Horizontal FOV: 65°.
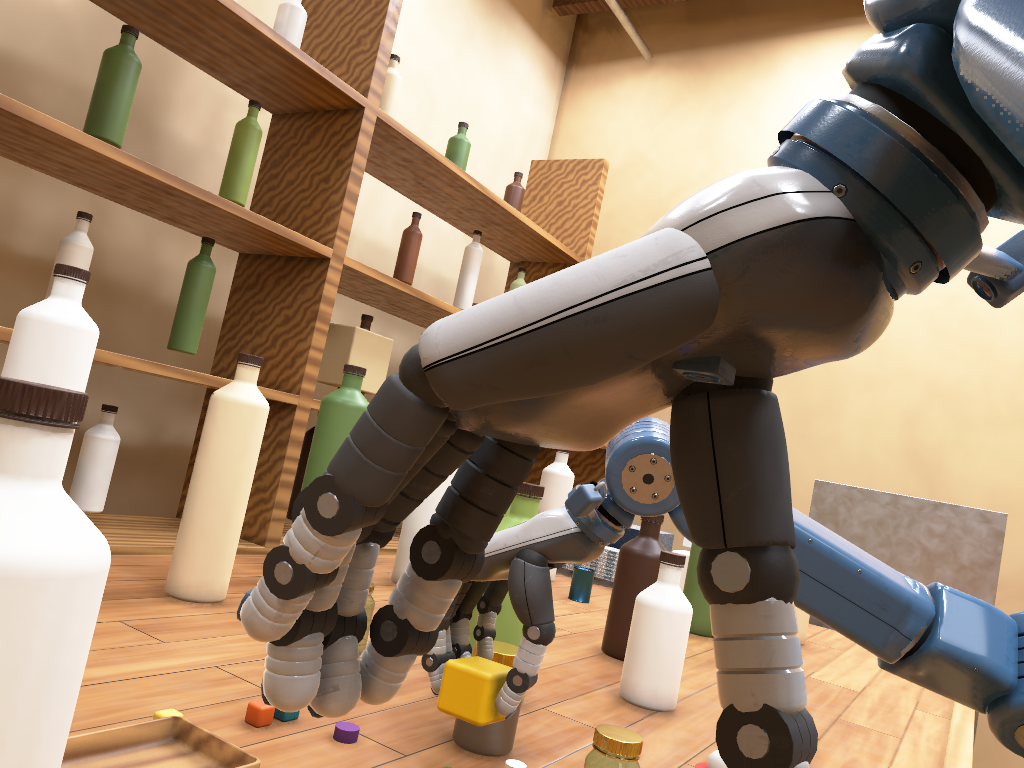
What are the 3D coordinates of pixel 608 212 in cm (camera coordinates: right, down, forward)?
(56.2, -99.8, 468.9)

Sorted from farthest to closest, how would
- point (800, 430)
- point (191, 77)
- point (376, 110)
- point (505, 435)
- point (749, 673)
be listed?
1. point (800, 430)
2. point (191, 77)
3. point (376, 110)
4. point (505, 435)
5. point (749, 673)

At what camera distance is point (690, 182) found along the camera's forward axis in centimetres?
446.5

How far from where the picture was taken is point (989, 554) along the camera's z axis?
111.40 inches

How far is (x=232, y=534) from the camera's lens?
1417 millimetres

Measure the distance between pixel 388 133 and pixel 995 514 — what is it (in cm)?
250.2

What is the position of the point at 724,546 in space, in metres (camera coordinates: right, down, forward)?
(0.067, 0.051, 0.253)

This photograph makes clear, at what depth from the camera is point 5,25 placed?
7.623ft

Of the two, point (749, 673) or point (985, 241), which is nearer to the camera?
point (749, 673)

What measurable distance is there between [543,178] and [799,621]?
2679 mm

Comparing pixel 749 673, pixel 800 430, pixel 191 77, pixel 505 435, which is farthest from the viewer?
pixel 800 430

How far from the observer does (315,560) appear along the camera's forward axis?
25.6cm

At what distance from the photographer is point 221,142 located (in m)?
2.984

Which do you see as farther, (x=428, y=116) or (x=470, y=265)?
(x=428, y=116)

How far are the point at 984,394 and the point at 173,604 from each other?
3484 millimetres

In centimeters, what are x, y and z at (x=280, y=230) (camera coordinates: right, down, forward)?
(-67.3, -44.6, 234.1)

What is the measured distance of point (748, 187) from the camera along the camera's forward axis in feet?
0.702

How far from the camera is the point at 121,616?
1221 mm

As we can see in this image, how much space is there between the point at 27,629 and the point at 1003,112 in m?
0.439

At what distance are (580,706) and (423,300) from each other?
6.336 ft

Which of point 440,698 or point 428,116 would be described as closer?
point 440,698

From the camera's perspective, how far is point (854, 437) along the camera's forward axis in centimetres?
380.8

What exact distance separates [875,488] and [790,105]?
2.037 meters
